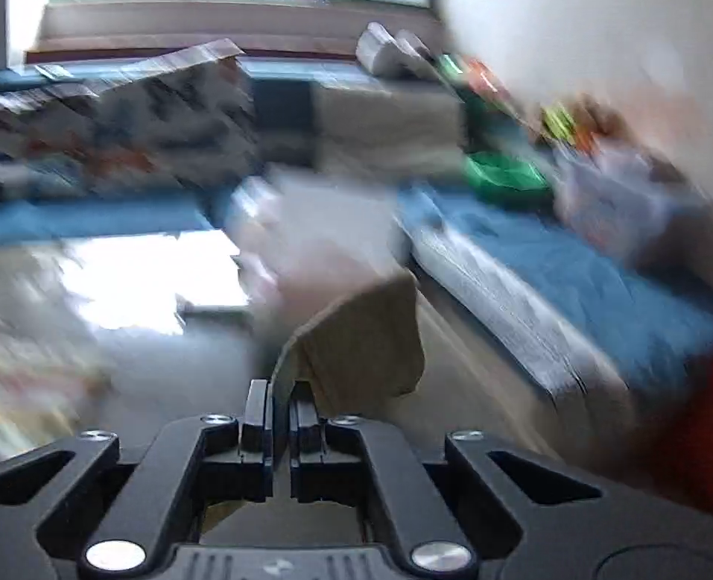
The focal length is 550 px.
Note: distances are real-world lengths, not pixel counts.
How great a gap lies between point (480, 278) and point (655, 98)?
950 mm

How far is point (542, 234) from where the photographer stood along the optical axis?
1.628 metres

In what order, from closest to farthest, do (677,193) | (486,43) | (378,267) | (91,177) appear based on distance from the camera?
1. (378,267)
2. (677,193)
3. (91,177)
4. (486,43)

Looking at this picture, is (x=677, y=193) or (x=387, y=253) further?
(x=677, y=193)

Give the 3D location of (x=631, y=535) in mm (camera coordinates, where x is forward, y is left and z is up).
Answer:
(59, -36, -31)

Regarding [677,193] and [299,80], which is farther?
[299,80]

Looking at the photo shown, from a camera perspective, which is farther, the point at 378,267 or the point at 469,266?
the point at 469,266

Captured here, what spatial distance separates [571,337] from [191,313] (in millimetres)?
897

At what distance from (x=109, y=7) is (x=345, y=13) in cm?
119.3

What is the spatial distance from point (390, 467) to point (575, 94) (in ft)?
7.200

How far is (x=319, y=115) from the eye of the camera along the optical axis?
200.7cm

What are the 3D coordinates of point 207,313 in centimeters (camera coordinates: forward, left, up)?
(49.2, 13.5, -2.2)

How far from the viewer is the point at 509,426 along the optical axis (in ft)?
1.312

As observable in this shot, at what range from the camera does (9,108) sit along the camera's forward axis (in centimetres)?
155.1

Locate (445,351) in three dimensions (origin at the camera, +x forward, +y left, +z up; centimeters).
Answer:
(48.1, -7.9, -5.4)

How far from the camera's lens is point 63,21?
2136 mm

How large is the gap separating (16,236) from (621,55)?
203.4 centimetres

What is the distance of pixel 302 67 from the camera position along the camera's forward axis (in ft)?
6.966

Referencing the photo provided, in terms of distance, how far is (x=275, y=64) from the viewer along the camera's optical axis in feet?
6.984

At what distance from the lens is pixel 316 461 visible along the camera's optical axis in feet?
0.319

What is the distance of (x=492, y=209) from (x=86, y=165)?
4.472ft

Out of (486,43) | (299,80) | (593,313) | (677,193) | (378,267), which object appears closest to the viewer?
(378,267)

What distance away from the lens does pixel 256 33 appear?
249.4cm
